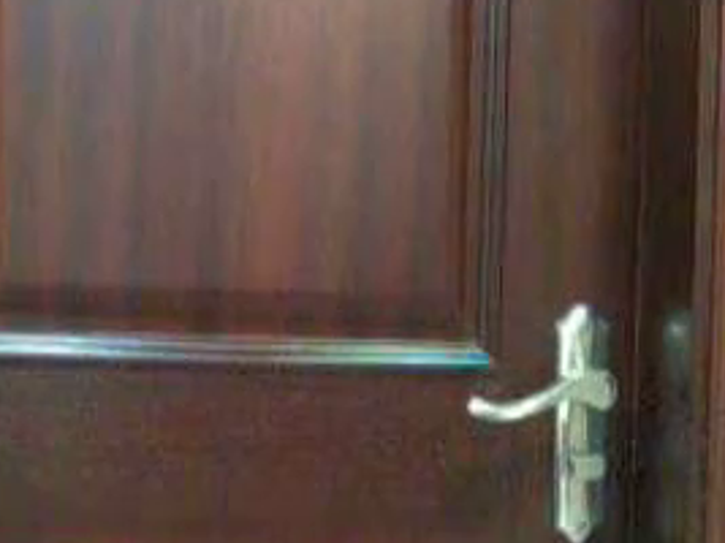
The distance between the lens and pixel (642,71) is 0.71 meters.
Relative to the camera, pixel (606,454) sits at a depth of 0.71 meters.
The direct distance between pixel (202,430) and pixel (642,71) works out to 0.41 meters.
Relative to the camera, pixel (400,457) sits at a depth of 0.71 meters.
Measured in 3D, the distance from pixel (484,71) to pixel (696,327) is 0.22 meters.
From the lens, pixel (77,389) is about 0.68 meters away.
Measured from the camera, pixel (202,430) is 0.69 meters away.
